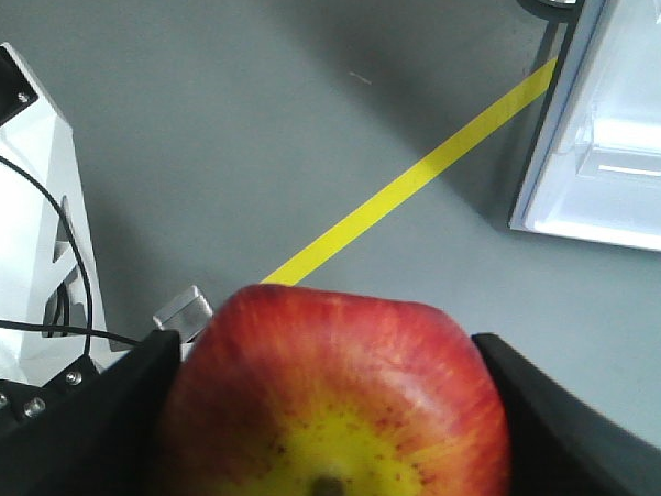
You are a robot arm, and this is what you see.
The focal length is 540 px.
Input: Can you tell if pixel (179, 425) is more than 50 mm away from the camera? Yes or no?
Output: yes
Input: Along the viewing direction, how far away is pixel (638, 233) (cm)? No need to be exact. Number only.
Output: 103
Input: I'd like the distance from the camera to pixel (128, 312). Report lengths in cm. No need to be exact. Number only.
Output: 119
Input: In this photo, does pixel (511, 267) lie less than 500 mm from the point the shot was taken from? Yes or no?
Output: no
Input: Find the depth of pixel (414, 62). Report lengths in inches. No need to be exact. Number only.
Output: 52
